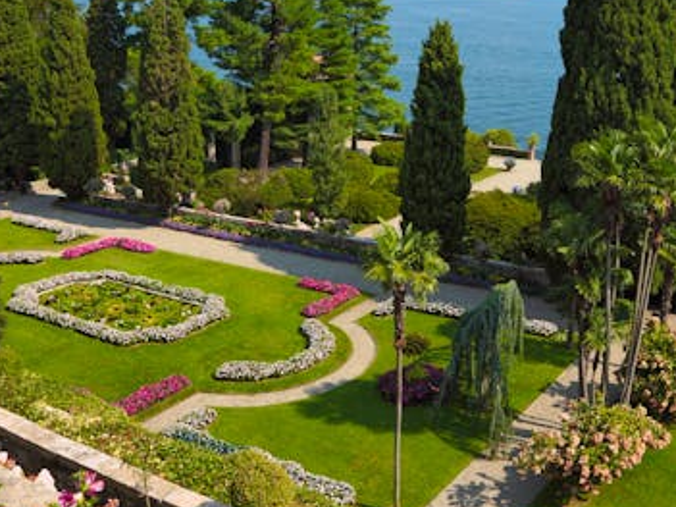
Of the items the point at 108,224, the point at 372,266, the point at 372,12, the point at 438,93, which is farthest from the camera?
the point at 372,12

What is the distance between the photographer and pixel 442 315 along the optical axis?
2739cm

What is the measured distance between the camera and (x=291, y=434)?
68.1ft

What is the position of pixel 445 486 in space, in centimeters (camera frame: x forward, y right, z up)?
(1836, 266, -566)

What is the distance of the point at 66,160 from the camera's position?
41736 mm

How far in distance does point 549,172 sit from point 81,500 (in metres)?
20.2

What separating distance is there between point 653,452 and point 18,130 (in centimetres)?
3683

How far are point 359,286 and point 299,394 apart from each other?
8.62 meters

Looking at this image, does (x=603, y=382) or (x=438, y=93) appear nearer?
(x=603, y=382)

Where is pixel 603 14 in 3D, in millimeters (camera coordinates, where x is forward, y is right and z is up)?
(23241, 8720, 7870)

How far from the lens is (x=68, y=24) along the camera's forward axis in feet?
133

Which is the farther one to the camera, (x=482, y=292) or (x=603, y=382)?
(x=482, y=292)

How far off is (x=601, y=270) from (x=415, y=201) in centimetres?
1176

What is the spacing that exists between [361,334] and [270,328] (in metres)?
3.23

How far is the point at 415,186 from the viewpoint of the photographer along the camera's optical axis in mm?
29962

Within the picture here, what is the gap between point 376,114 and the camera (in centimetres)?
5234

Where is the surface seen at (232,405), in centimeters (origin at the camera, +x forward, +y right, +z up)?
(2245, -294, -434)

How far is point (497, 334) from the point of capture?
1879 centimetres

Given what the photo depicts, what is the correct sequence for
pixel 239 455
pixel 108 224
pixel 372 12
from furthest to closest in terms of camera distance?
pixel 372 12
pixel 108 224
pixel 239 455

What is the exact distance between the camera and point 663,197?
1588 cm

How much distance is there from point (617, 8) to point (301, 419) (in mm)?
16259

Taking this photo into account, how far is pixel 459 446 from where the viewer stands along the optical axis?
19833 mm

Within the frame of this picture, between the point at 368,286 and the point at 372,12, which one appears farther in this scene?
the point at 372,12
